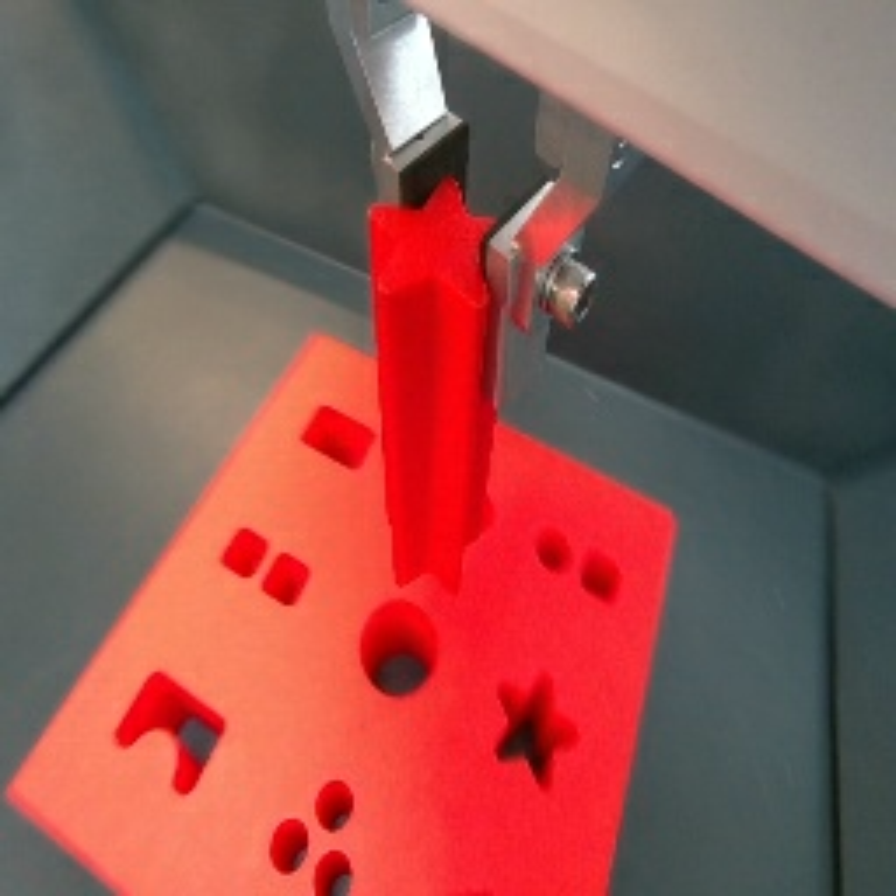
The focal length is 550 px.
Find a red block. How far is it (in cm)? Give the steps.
Pixel: (267, 712)
Opposite edges: (151, 577), (620, 812)
Size in the image = sqrt((620 - 151)^2 + (812 - 577)^2) = 525 px
True size: about 23.0 cm
Depth = focal length * true size / size in the image = 550 * 23.0 / 525 = 24.1 cm
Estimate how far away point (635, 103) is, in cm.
6.9
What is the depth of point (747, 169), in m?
0.064
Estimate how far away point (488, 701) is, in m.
0.245
